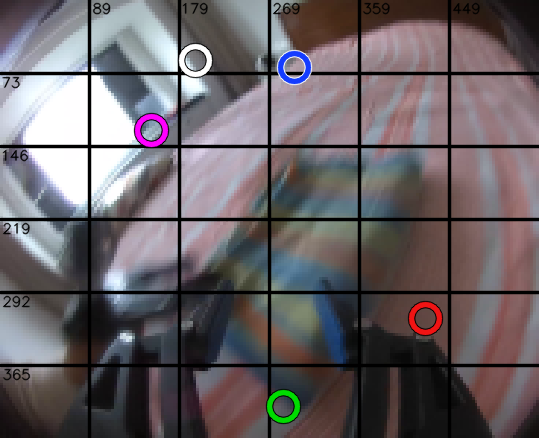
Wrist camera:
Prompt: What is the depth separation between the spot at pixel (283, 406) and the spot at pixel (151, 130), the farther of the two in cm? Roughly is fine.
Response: About 184 cm

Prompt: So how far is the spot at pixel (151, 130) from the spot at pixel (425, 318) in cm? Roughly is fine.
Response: About 271 cm

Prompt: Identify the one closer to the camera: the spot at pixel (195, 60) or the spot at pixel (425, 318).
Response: The spot at pixel (425, 318)

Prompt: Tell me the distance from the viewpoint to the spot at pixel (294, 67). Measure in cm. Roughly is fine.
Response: About 106 cm

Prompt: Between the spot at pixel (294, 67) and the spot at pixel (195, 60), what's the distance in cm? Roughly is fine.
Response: About 121 cm

